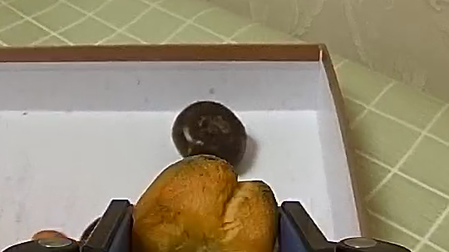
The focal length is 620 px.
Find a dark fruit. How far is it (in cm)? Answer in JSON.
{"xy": [208, 130], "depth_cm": 31.6}
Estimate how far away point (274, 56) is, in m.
0.347
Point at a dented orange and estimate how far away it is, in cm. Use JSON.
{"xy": [205, 241], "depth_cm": 12.6}
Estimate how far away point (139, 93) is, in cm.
36.4
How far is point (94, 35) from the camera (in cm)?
45.6
